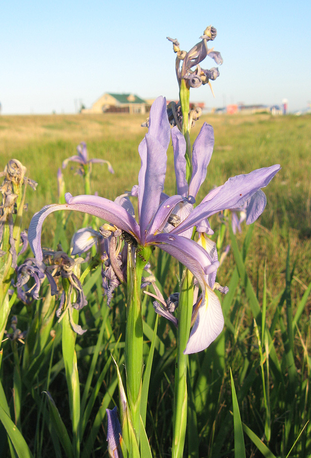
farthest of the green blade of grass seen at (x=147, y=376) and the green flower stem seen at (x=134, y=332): The green blade of grass
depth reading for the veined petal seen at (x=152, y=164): 0.20 metres
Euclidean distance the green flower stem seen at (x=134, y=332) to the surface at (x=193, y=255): 0.05 metres
